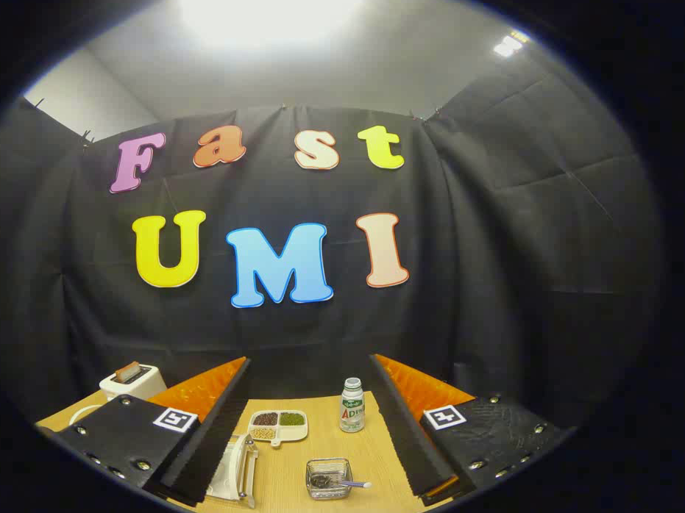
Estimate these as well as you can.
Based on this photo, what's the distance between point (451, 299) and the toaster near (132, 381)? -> 1.088 metres
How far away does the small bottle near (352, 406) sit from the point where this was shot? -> 0.427 metres
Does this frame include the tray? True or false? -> true
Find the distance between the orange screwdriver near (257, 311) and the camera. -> This photo doesn't show any orange screwdriver.
